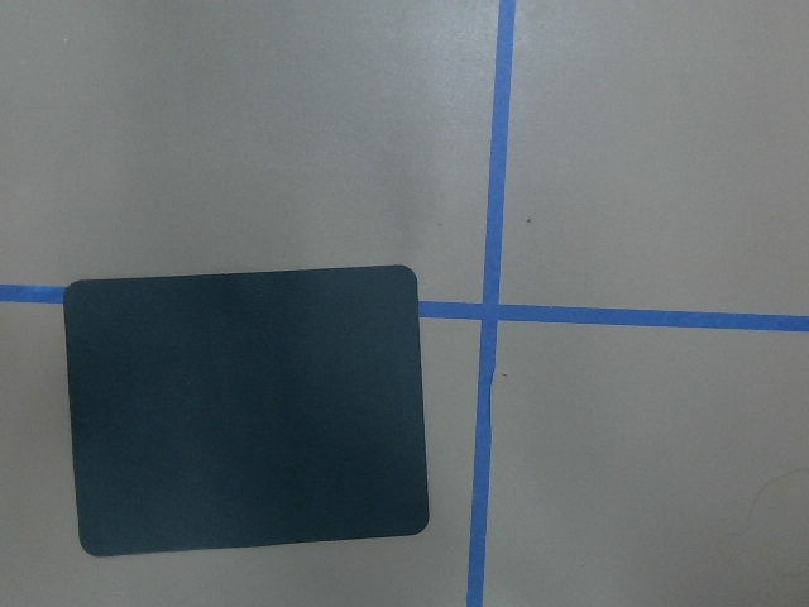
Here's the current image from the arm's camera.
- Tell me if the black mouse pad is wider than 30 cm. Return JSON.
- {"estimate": false}
